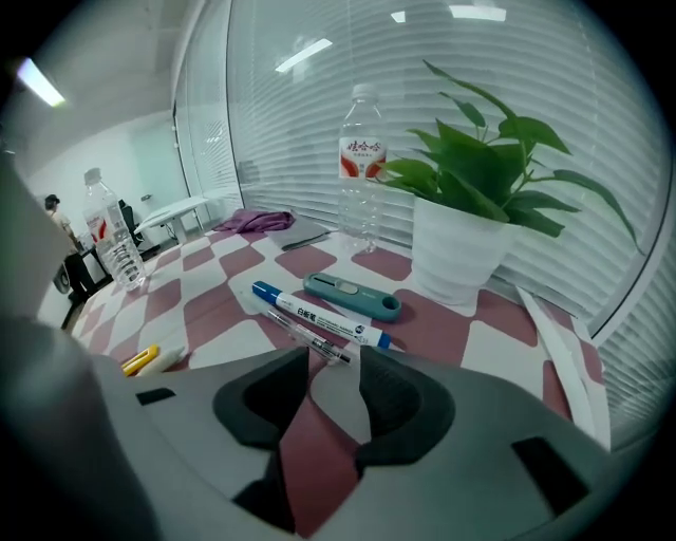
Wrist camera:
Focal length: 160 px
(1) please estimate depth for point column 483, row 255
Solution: approximately 10.1 centimetres
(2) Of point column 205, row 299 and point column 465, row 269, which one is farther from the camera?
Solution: point column 205, row 299
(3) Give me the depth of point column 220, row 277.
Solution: approximately 20.2 centimetres
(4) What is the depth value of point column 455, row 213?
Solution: approximately 9.7 centimetres
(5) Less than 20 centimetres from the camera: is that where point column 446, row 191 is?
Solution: yes
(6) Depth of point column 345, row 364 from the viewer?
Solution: approximately 10.9 centimetres
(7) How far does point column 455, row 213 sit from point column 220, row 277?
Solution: approximately 28.2 centimetres
